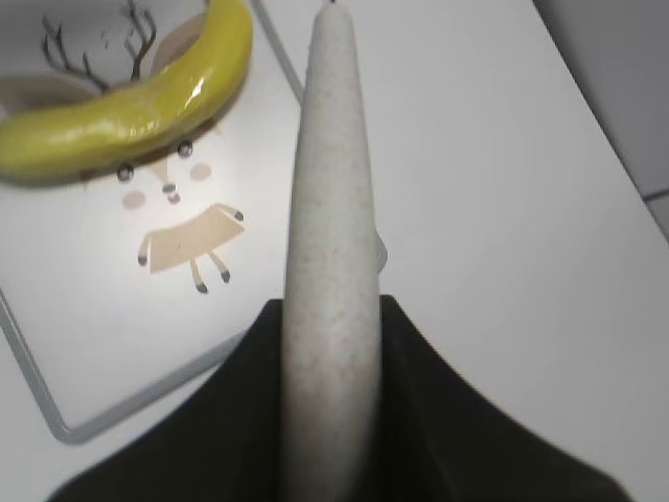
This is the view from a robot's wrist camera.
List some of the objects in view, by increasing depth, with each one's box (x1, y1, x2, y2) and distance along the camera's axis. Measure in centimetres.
yellow banana: [0, 0, 253, 181], 29.1 cm
white tray: [0, 0, 299, 442], 30.2 cm

